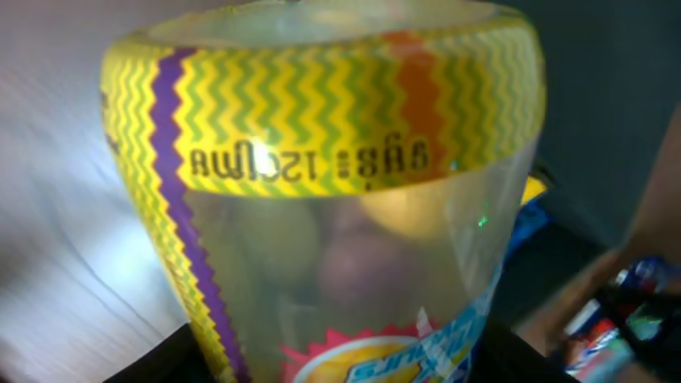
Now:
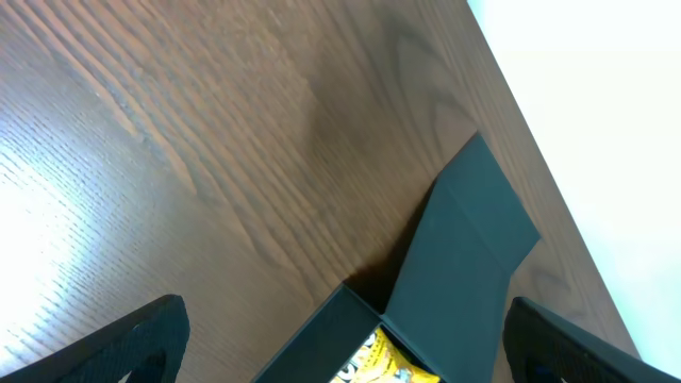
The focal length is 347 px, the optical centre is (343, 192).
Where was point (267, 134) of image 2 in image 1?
out of view
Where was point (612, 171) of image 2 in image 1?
out of view
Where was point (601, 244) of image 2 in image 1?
out of view
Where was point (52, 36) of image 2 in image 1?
out of view
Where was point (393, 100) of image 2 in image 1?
out of view
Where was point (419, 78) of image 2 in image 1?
out of view
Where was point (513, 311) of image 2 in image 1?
on the gripper
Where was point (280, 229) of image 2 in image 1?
out of view
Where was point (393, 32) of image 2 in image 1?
out of view
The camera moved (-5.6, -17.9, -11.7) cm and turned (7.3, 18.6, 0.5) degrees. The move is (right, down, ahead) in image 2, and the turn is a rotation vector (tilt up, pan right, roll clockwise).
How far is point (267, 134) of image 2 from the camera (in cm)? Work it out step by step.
Match in image 1: out of view, so can't triangulate
Depth by eye ≈ 31.6 cm
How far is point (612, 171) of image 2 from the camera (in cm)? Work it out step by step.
Match in image 1: out of view, so can't triangulate
Depth by eye ≈ 43.9 cm
